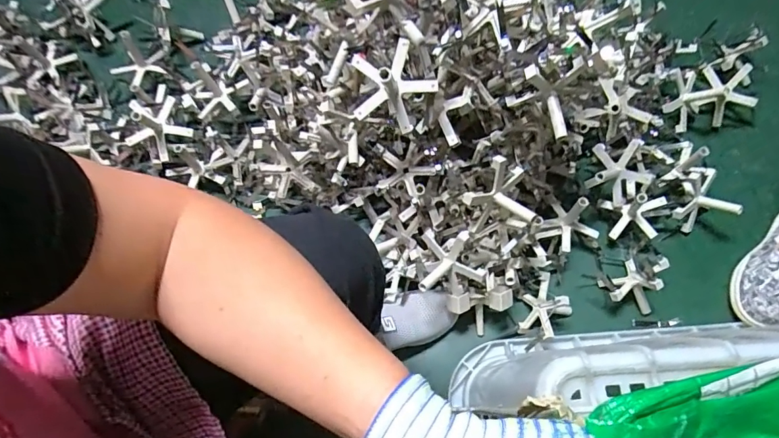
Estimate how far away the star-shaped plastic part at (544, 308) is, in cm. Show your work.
Opposite edges: (544, 271), (544, 338)
Physical size ≈ 10.7 cm
Size in the image = 338 - 271 = 67 px
Focal length ≈ 440 px
Depth = focal length × physical size / size in the image = 440 × 10.7 / 67 = 70.3 cm
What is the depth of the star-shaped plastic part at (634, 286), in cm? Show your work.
Opposite edges: (597, 283), (663, 283)
Physical size ≈ 10.9 cm
Size in the image = 663 - 597 = 66 px
Depth = focal length × physical size / size in the image = 440 × 10.9 / 66 = 72.7 cm
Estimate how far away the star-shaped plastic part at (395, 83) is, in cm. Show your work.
Opposite edges: (403, 37), (403, 134)
Physical size ≈ 11.7 cm
Size in the image = 134 - 37 = 97 px
Depth = focal length × physical size / size in the image = 440 × 11.7 / 97 = 53.1 cm
